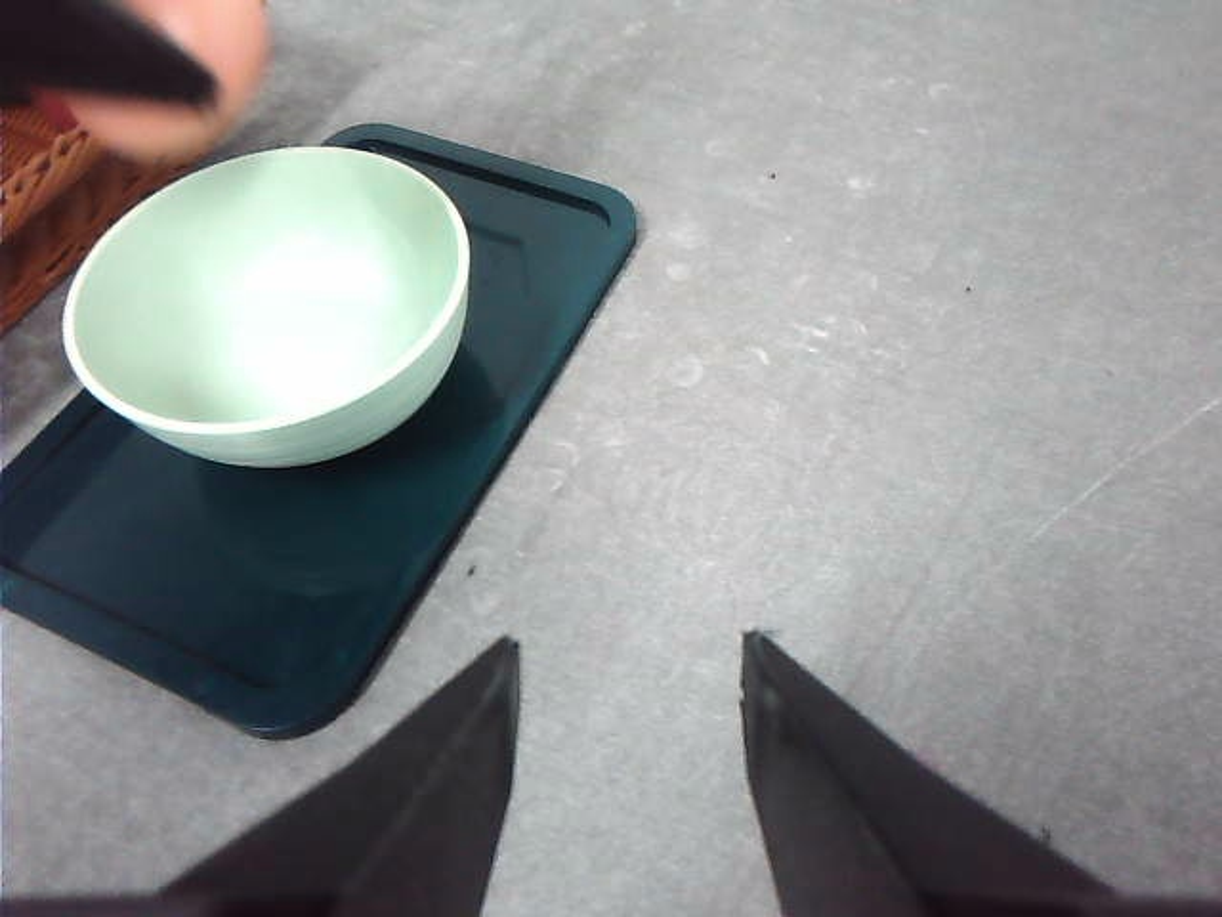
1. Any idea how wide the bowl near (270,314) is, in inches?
5.1
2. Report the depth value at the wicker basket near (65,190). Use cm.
35.0
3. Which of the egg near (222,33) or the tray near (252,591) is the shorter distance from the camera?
egg
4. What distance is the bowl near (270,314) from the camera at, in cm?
34.2
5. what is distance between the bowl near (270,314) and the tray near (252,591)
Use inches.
4.5
